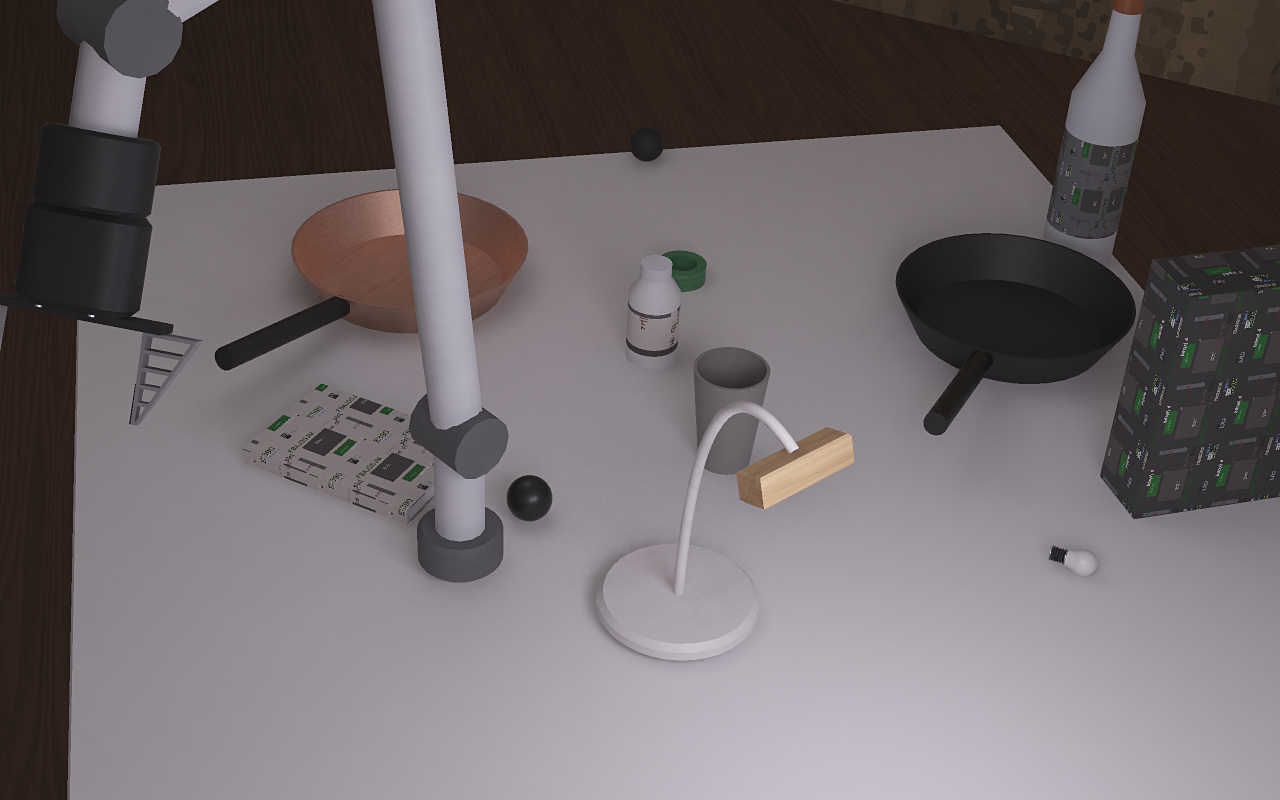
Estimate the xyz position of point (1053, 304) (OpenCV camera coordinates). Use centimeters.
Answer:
(43.0, -9.9, 188.1)

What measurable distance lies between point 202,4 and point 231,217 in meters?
0.849

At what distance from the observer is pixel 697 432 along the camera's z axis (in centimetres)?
161.8

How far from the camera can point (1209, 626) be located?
1.486 meters

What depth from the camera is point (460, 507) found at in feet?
4.780

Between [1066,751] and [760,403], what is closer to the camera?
[1066,751]

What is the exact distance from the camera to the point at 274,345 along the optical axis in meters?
1.667

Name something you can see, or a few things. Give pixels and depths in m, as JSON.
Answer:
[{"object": "cup", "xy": [721, 388], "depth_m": 1.560}, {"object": "pan", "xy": [1010, 312], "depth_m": 1.865}]

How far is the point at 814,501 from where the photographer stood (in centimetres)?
159.9

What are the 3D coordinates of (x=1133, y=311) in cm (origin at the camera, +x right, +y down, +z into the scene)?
(49.1, -8.8, 179.9)

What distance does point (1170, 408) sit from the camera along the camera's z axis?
5.021ft

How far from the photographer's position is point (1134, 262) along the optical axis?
11.149ft

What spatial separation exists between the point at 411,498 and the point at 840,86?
8.586ft

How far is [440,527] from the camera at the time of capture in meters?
1.477

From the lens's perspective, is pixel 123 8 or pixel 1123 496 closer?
pixel 123 8

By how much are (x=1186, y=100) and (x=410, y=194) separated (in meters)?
3.084

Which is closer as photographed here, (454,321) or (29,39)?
(454,321)

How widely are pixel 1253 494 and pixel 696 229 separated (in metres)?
0.666
